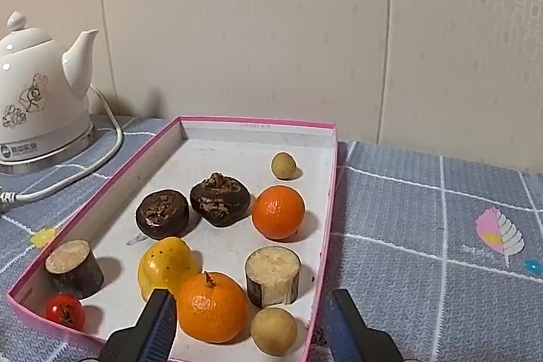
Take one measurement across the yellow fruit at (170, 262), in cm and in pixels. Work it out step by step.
True size ≈ 4.4 cm
Endpoints: (141, 295), (187, 245)
Size in the image = √((187 - 141)² + (295 - 245)²) = 68 px
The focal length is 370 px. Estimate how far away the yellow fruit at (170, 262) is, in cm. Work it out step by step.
Depth = focal length · true size / size in the image = 370 · 4.4 / 68 = 23.9 cm
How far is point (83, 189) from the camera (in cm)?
35.2
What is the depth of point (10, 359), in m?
0.19
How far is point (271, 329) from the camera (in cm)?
18.4
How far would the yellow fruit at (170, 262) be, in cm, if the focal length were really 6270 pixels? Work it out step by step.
Depth = focal length · true size / size in the image = 6270 · 4.4 / 68 = 405.7 cm
